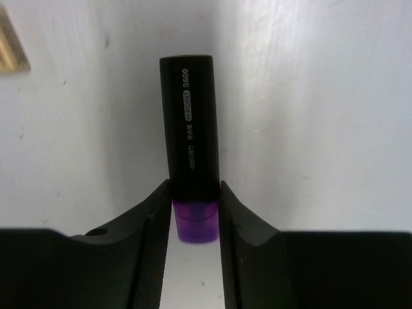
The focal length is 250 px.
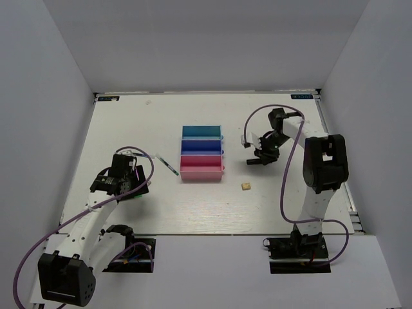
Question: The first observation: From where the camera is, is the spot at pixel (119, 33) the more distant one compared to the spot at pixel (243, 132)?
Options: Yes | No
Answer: No

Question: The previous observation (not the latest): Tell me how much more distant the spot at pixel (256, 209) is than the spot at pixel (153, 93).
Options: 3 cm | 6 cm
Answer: 3 cm

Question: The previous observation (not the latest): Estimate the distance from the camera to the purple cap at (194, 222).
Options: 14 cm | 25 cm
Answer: 14 cm

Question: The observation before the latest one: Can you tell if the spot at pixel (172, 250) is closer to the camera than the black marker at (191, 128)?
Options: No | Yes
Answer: No

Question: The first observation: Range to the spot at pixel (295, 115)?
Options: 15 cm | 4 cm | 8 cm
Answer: 15 cm

